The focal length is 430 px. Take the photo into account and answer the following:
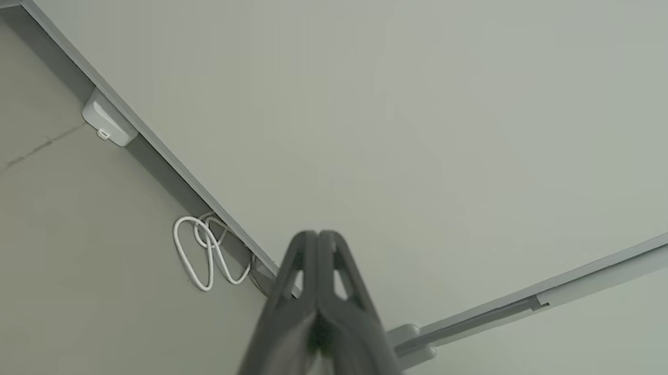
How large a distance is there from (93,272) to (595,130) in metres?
0.796

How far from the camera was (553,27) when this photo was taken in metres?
0.618

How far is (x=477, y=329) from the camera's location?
916 millimetres

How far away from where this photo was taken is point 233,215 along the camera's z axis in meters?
0.823

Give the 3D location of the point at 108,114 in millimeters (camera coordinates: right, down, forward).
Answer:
(-392, -128, 745)

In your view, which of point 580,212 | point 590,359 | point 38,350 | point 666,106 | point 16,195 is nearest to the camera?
point 38,350

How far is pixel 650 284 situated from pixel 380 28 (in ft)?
2.336

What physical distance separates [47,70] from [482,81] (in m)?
0.713

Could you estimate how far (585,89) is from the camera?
2.152ft

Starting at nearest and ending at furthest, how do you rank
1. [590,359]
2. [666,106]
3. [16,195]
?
[16,195]
[666,106]
[590,359]

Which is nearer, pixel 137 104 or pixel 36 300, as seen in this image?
pixel 36 300

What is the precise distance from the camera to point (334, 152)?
0.740 meters

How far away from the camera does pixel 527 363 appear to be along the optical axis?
94.9cm

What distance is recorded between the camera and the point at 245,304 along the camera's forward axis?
854 millimetres

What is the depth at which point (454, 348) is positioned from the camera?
95.1cm

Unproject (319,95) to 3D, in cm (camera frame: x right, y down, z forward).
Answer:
(-2.2, -14.6, 69.5)

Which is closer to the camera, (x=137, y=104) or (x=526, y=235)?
(x=137, y=104)

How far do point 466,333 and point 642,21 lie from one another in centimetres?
65.8

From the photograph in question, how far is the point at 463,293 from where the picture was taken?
34.31 inches

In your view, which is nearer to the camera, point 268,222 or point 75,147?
point 75,147

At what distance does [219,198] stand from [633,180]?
0.728 metres

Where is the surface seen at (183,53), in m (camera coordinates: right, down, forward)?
(-0.236, -0.211, 0.680)

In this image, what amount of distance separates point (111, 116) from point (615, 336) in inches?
42.99
